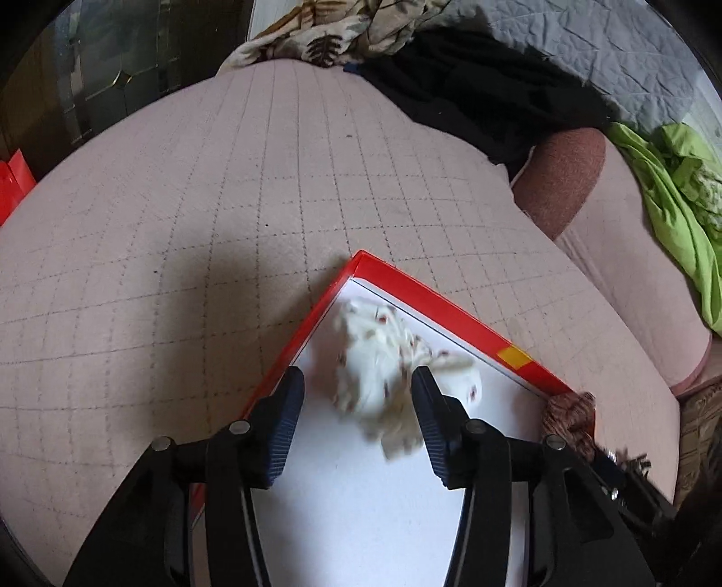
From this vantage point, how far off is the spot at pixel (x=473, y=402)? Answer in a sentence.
The distance from the camera to the spot at pixel (x=473, y=402) is 12.5 centimeters.

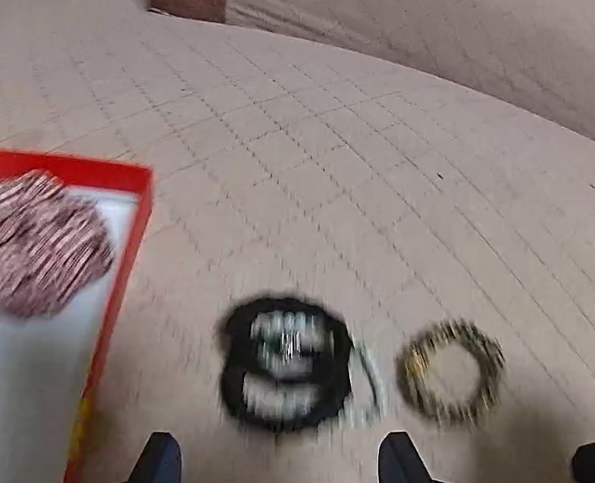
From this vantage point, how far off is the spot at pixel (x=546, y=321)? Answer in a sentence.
The distance from the camera to the spot at pixel (x=546, y=321) is 26.6 centimeters.

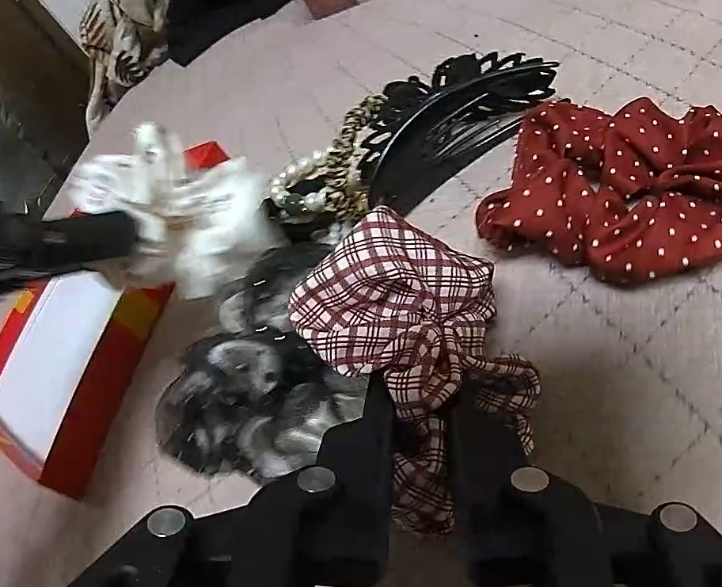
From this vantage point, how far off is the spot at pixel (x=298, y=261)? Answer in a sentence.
The distance from the camera to the spot at pixel (x=298, y=261) is 16.7 centimeters.

